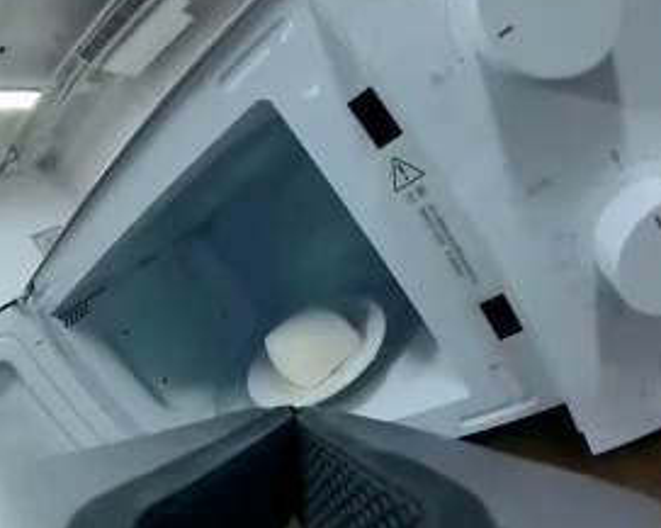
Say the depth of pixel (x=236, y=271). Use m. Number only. 0.519
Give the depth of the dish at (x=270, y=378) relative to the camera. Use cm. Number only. 29.4
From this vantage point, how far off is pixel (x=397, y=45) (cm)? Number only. 9.7
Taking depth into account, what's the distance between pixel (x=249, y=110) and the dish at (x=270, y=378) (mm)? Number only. 215
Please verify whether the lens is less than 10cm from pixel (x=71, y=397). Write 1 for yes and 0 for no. 0
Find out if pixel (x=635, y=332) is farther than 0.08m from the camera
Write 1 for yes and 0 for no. 1
